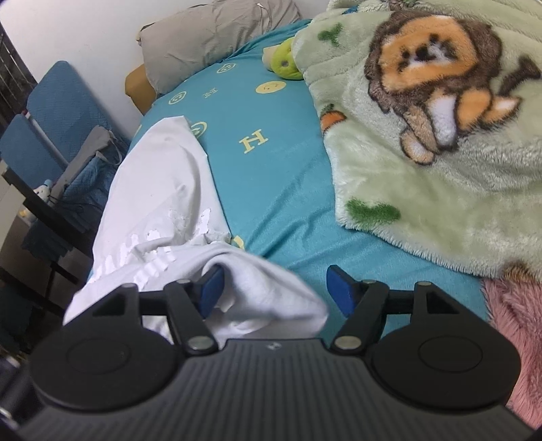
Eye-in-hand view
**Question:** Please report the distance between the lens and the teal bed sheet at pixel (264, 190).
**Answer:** The teal bed sheet at pixel (264, 190) sits about 31cm away.

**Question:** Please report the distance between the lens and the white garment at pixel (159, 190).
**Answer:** The white garment at pixel (159, 190) sits about 37cm away.

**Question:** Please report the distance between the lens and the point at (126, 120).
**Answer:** The point at (126, 120) sits about 109cm away.

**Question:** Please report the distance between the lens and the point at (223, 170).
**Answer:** The point at (223, 170) sits about 37cm away.

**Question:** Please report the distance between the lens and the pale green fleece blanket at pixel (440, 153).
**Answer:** The pale green fleece blanket at pixel (440, 153) sits about 18cm away.

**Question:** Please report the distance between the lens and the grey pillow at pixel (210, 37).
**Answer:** The grey pillow at pixel (210, 37) sits about 78cm away.

